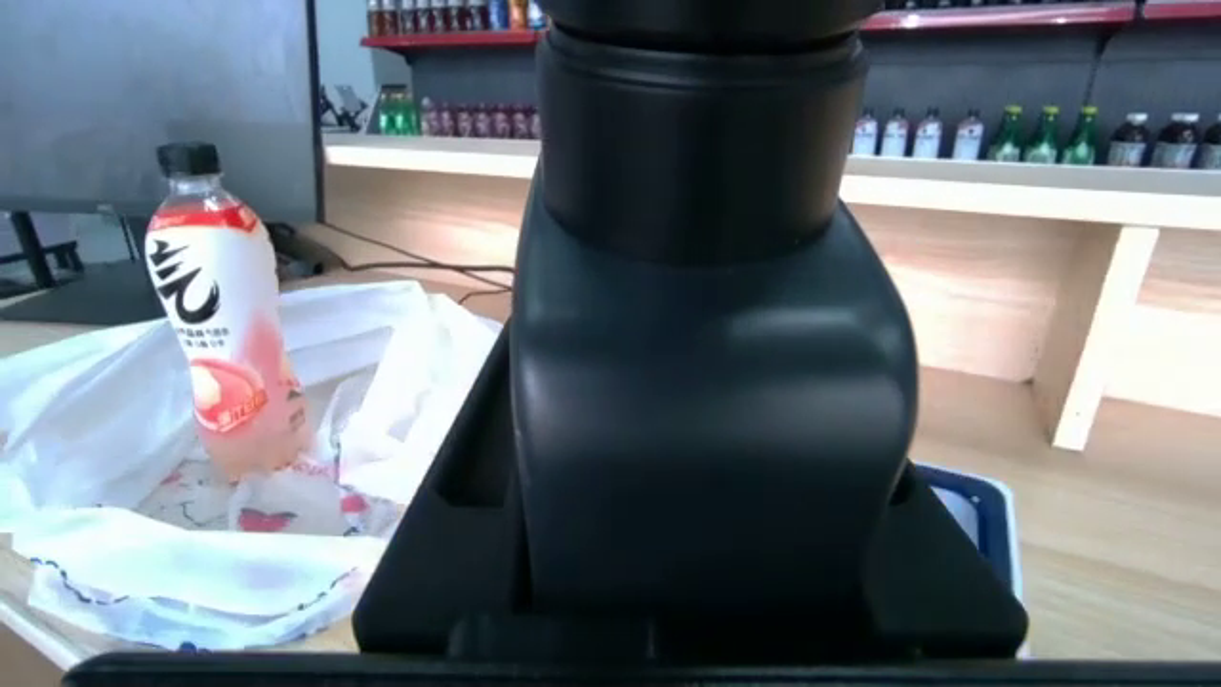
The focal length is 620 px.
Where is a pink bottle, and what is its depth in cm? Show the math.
Position in the image: (210, 250)
Edges: (175, 144), (275, 469)
Apparent span = sqrt((275 - 175)**2 + (469 - 144)**2) = 340 px
Actual span ~ 19.2 cm
Distance = focal length * actual span / apparent span = 620 * 19.2 / 340 = 35.0 cm
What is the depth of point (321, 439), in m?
0.404
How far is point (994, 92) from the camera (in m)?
1.642
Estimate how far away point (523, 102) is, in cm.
218.5
